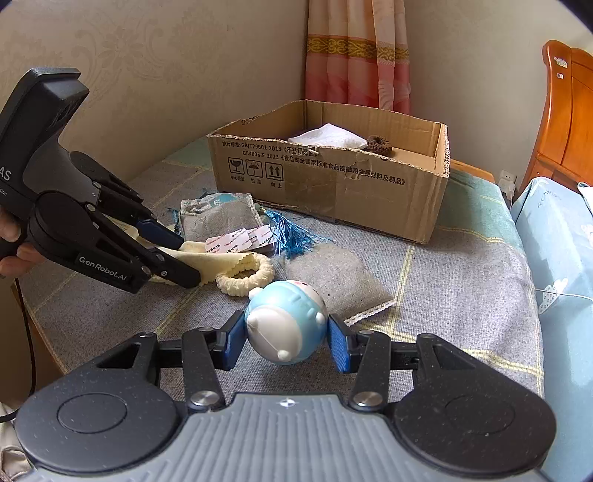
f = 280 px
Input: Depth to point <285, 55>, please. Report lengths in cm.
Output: Approx. 65.0 centimetres
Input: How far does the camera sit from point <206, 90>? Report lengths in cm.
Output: Approx. 47.6 centimetres
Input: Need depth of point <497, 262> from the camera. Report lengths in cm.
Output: Approx. 22.0 centimetres
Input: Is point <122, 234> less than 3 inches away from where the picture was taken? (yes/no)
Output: No
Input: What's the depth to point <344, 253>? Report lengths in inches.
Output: Approx. 8.5 inches
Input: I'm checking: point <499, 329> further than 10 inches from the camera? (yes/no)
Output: No
